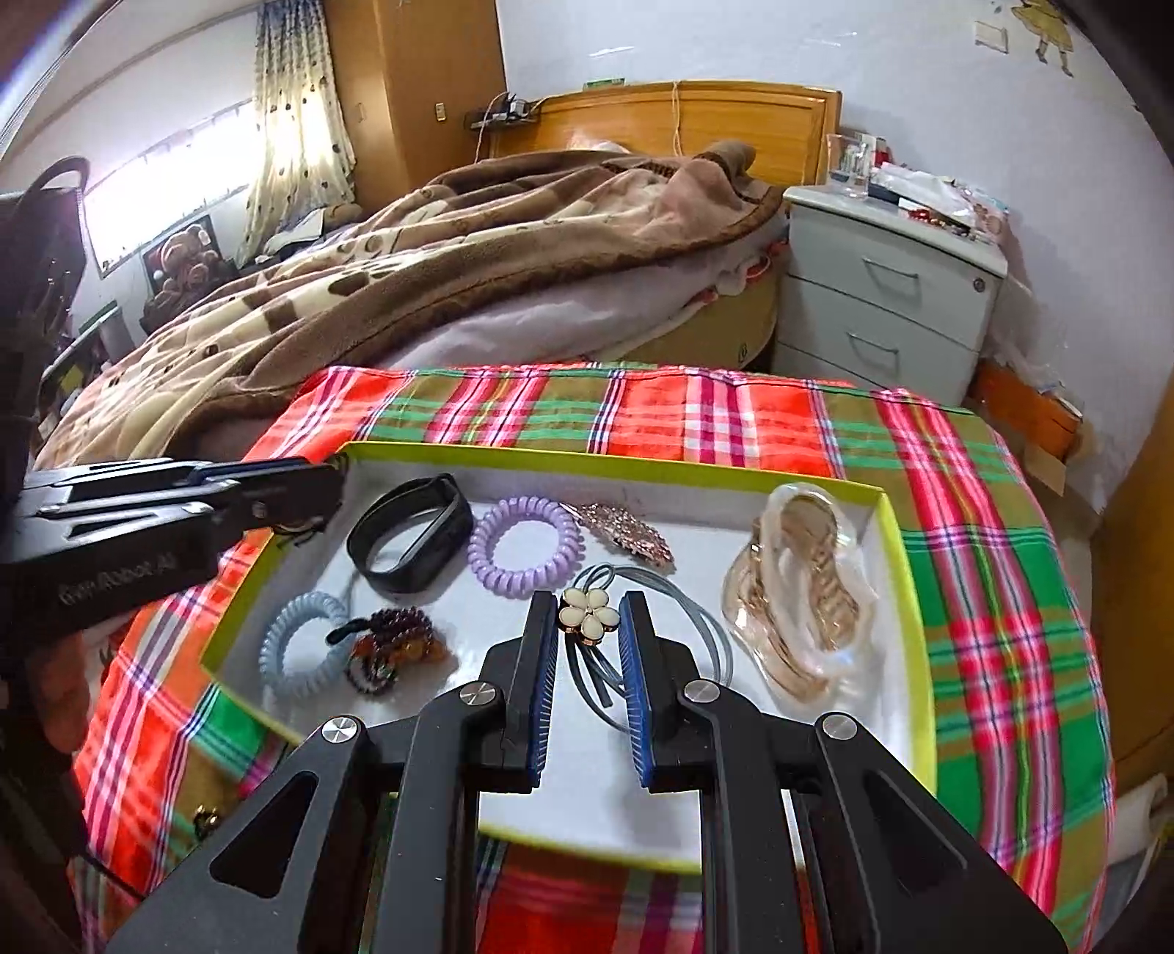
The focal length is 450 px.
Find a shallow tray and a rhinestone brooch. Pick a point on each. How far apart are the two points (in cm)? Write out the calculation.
Shallow tray: at (891, 575), depth ~ 15.0 cm
Rhinestone brooch: at (624, 535), depth ~ 19.8 cm
Gap across the image ~ 10.7 cm
Depth gap = 19.8 - 15.0 = 4.8 cm
Straight-line distance = sqrt(gap across the image**2 + depth gap**2) = sqrt(10.7**2 + 4.8**2) = 11.7 cm
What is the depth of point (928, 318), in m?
0.529
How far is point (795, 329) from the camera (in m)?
0.735
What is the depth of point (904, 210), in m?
0.530
